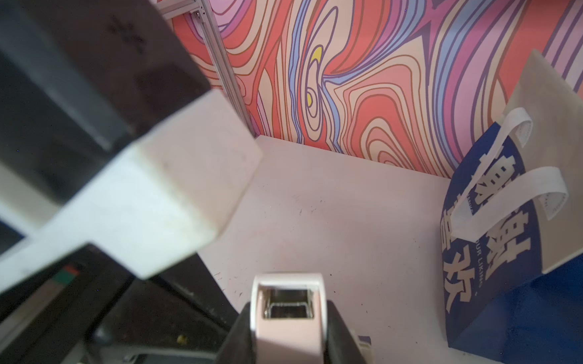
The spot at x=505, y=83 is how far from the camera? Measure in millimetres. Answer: About 362 mm from the camera.
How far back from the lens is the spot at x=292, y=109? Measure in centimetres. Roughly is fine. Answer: Looks like 64 cm.
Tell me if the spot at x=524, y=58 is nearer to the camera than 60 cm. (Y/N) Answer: Y
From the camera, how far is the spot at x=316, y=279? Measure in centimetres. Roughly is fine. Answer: It's about 9 cm away.
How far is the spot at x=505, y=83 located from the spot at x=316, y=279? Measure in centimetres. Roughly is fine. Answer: I get 47 cm.
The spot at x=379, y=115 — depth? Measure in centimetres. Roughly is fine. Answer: 51 cm, roughly.
